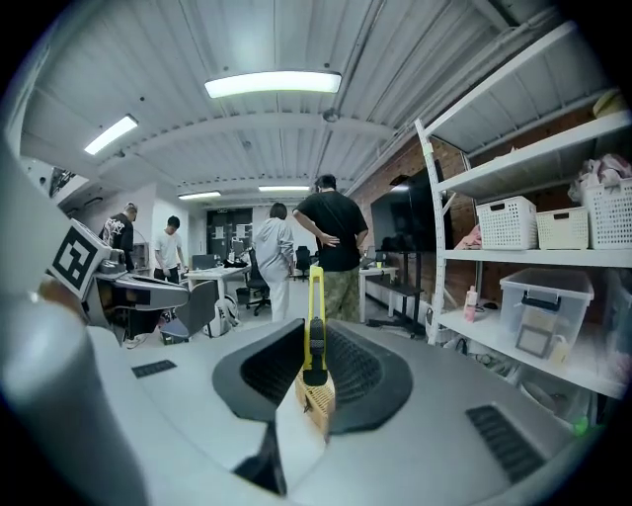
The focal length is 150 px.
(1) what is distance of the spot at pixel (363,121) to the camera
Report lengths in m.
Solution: 1.65
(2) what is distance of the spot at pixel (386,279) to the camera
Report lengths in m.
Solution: 2.01
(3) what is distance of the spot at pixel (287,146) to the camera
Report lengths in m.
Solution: 2.31
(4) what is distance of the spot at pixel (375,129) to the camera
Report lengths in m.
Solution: 1.69
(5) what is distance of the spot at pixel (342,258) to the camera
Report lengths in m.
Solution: 1.26
